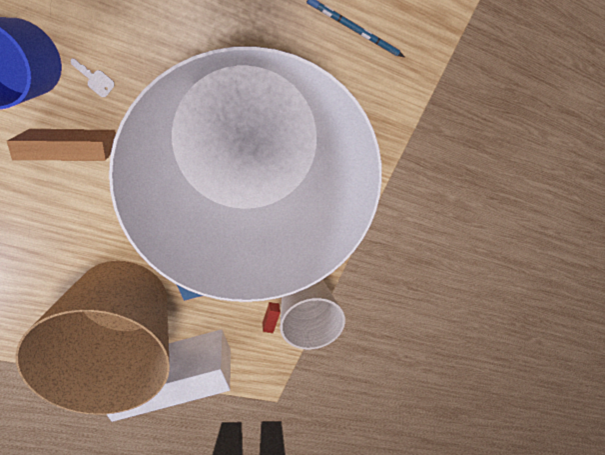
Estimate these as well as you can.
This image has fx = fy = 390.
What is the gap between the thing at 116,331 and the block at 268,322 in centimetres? 15.3 cm
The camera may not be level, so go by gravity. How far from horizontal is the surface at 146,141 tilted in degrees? 80°
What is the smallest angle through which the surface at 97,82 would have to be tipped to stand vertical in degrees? 90°
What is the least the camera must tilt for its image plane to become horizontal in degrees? 29°
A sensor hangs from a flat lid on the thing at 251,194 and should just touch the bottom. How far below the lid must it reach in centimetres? 17.2 cm
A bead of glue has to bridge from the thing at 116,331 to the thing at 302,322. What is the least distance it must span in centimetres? 14.9 cm
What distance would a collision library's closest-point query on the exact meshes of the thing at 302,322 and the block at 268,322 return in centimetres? 1.7 cm
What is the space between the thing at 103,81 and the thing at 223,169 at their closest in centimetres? 7.0 cm
